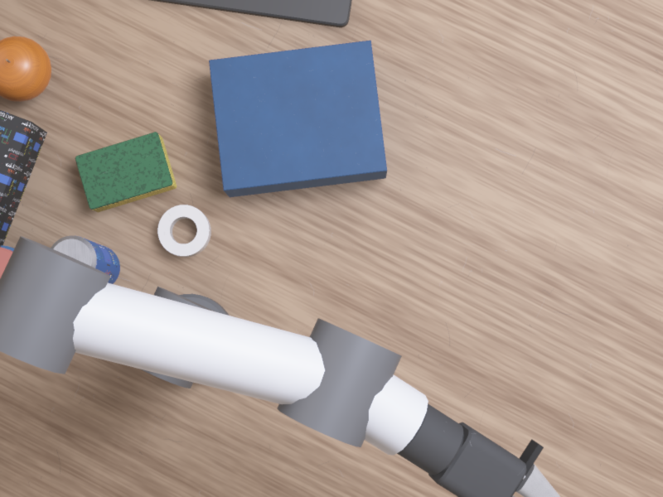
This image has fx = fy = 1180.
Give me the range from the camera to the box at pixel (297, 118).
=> 133 cm
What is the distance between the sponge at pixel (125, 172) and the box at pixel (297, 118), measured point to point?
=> 21 cm
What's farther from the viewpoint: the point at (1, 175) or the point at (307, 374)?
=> the point at (1, 175)
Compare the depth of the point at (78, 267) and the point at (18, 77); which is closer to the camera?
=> the point at (78, 267)
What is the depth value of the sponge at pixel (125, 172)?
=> 136 cm
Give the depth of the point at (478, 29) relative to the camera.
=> 140 cm
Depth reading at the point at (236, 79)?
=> 134 cm
